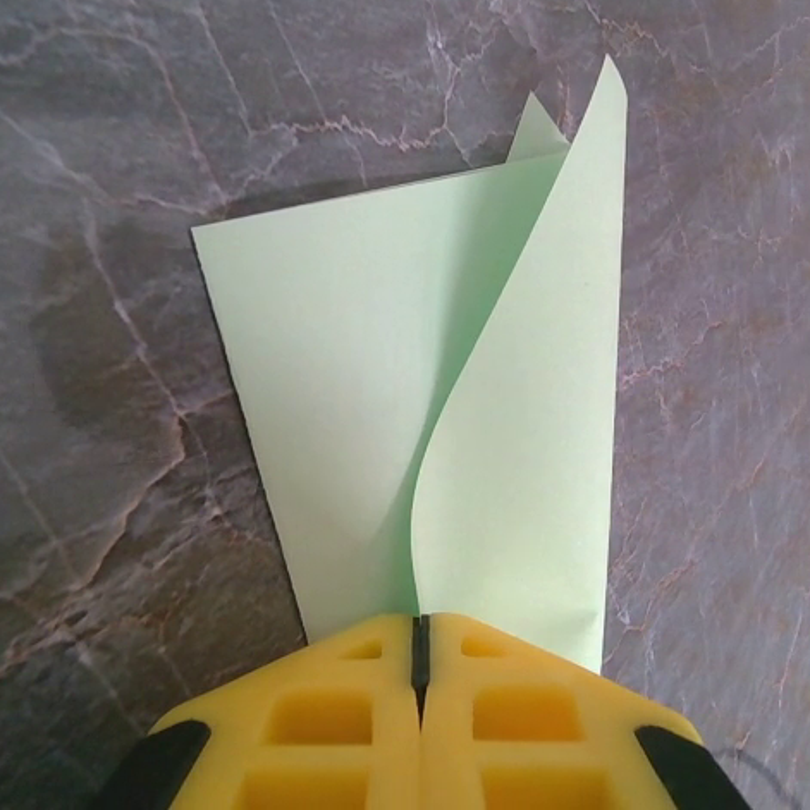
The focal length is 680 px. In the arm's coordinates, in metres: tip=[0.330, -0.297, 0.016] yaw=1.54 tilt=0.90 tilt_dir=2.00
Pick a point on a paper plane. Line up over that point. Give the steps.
Paper plane: at (437, 380)
Going straight down, the gripper lands at: (392, 638)
Gap right in the picture ≈ 0.007 m
Gap up in the picture ≈ 0.036 m
Picture right, in the arm's axes = (cos(yaw), sin(yaw)) = (cos(1.54), sin(1.54)) = (0.031, 1.000)
Picture up, in the arm's axes = (-sin(yaw), cos(yaw)) = (-1.000, 0.031)
Move = gap right × picture right + gap up × picture up = 0.007 × (0.031, 1.000) + 0.036 × (-1.000, 0.031) = (-0.036, 0.008) m
Target = tip + move = (0.330, -0.297) + (-0.036, 0.008) = (0.294, -0.289) m
Length of the move = √((-0.036)² + 0.008²) = 0.037 m
Lined up already (within 0.02 m)? 0.037 ≥ 0.02, so no
